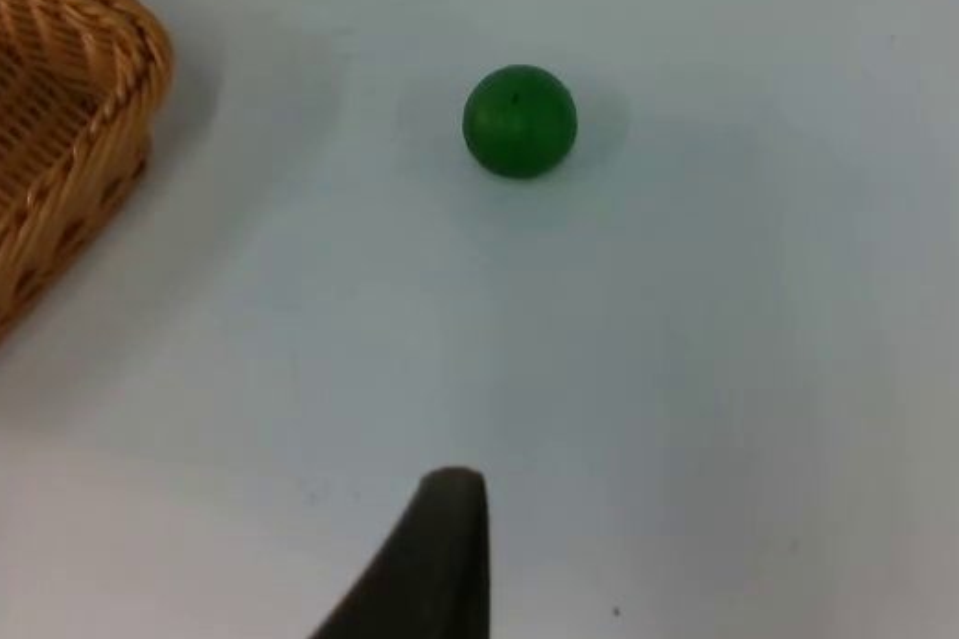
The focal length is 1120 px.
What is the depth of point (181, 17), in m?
0.493
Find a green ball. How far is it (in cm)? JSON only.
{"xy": [521, 120], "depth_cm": 42.1}
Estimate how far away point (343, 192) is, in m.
0.451
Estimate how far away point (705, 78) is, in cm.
46.5
